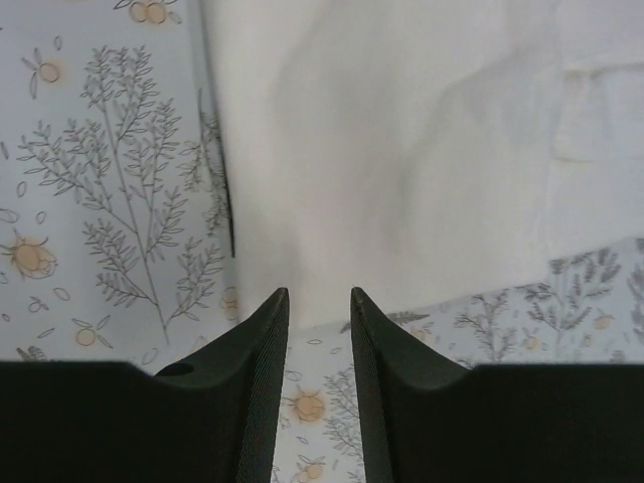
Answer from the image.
measured fingertip distance to the white cloth at pixel (387, 126): 13.1 centimeters
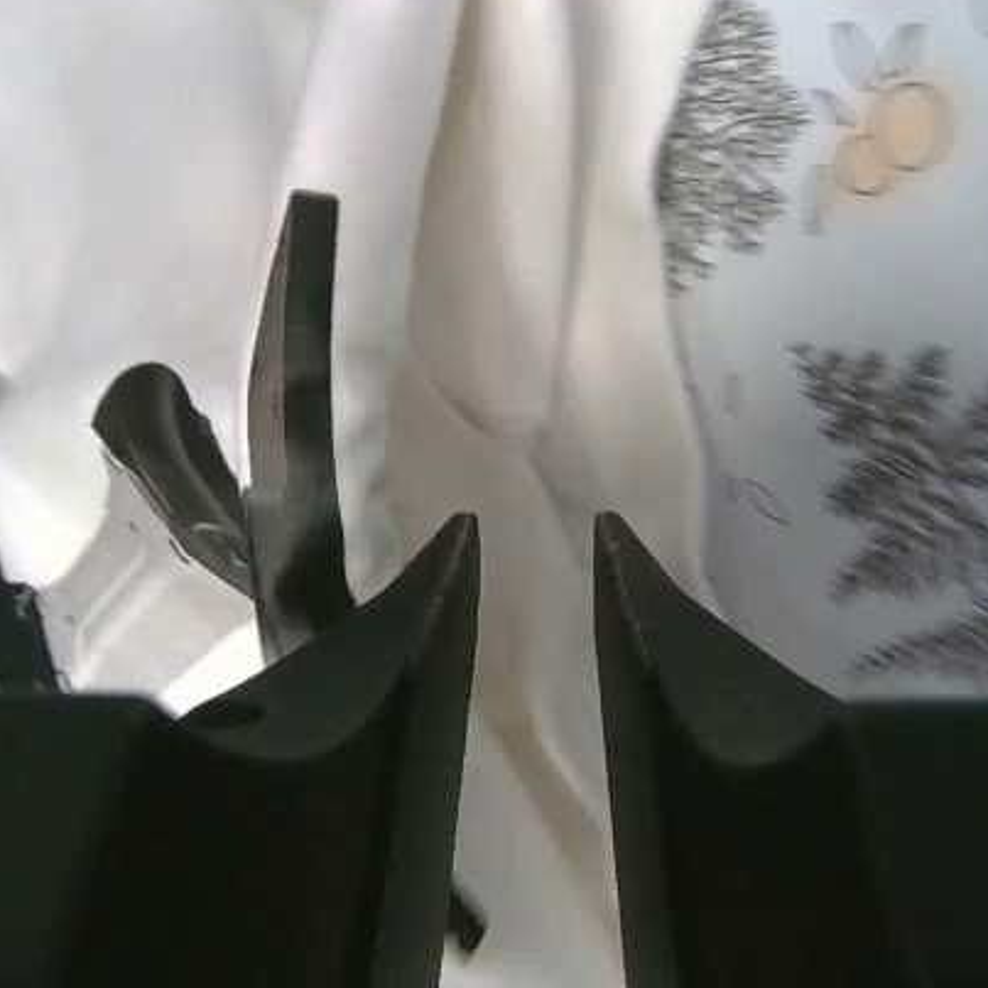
measured fingertip distance to the white cloth at pixel (425, 18): 7.6 centimeters
